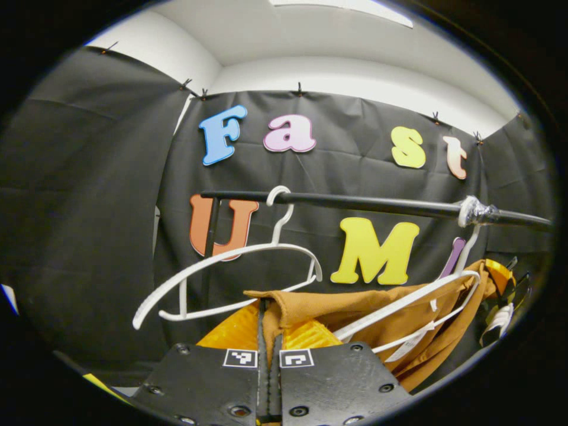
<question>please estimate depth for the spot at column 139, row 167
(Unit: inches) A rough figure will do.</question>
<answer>23in</answer>
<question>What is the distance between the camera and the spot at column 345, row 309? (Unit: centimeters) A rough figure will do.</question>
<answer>13cm</answer>
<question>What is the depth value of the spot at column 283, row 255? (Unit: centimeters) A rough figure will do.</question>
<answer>62cm</answer>
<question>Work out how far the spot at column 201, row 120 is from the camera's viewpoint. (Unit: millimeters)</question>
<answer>765mm</answer>
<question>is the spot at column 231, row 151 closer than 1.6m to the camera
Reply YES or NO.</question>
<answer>YES</answer>
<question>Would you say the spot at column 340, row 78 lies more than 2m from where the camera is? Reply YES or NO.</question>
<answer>NO</answer>
